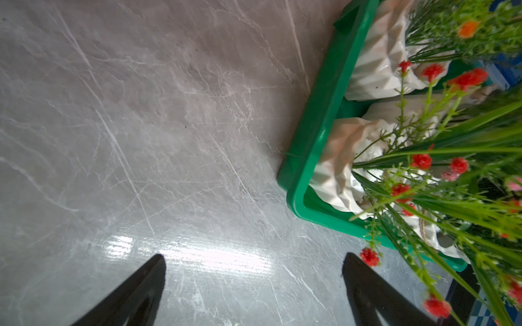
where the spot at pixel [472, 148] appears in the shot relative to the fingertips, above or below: above
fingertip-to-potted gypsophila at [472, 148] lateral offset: right by 11.8 cm
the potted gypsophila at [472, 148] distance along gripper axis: 3.0 cm
